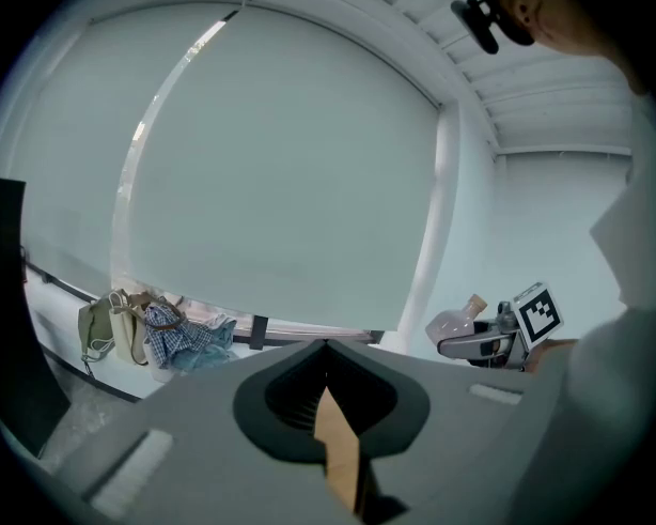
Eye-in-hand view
Question: How far does the spot at <327, 264> lie from the point of view of this shot (millimeters)? Roughly is fine.
Answer: about 826 millimeters

Question: Estimate the camera's range to the spot at <279, 138>. Use millimeters. Roughly is fine.
Answer: about 606 millimeters

Question: i need the depth for the spot at <428, 173>
Use millimeters. Roughly is fine.
Answer: about 967 millimeters

Question: Is it the case that the spot at <212, 181> lies farther from the camera than the spot at <355, 299>? Reply YES or NO.
Answer: NO

Question: Could you estimate how far the spot at <379, 241> is from the camera (millimeters)? Roughly is fine.
Answer: about 913 millimeters

